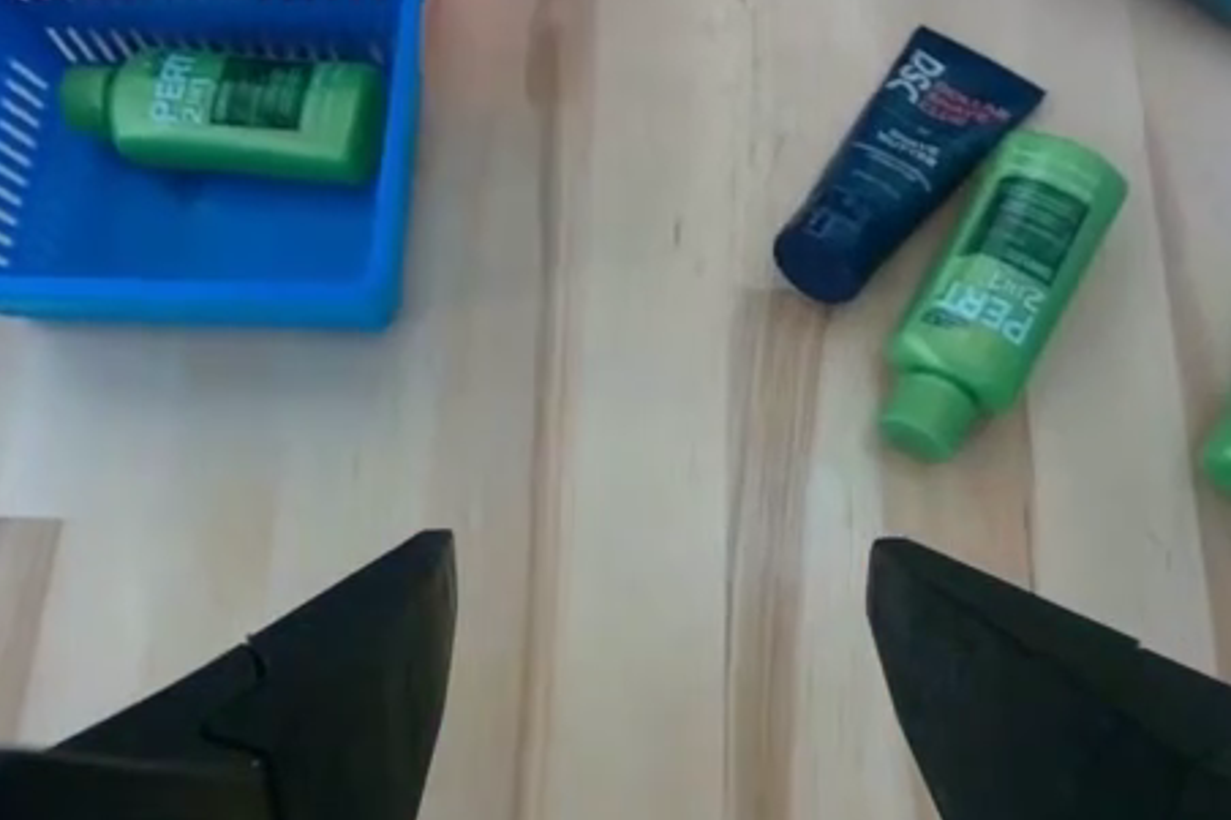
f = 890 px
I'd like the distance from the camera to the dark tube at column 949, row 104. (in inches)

around 10.5 inches

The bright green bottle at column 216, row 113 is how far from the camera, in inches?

around 10.5 inches

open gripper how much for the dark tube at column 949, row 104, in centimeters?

around 3.4 centimeters

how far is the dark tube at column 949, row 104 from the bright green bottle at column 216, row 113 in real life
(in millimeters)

around 223 millimeters

